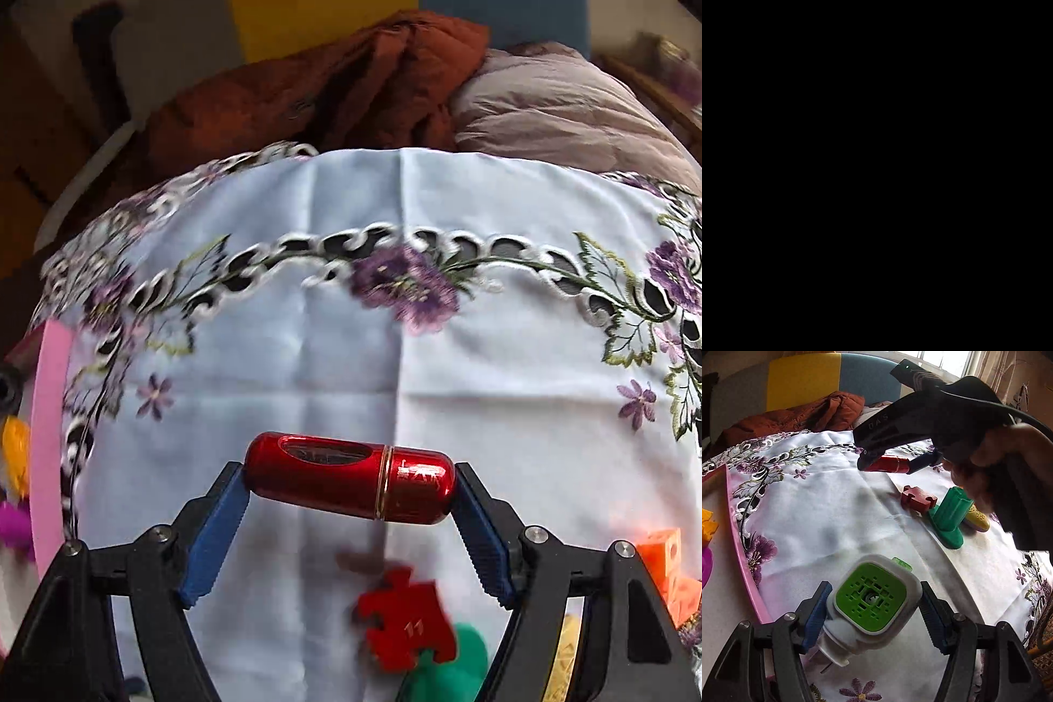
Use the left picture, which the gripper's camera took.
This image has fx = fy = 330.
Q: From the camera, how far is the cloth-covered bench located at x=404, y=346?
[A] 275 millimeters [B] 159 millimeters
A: [B]
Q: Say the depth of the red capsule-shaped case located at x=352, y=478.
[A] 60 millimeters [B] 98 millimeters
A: [B]
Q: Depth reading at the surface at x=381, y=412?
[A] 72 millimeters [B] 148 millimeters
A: [B]
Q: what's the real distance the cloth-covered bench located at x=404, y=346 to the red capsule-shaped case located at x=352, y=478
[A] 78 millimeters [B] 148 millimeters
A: [A]
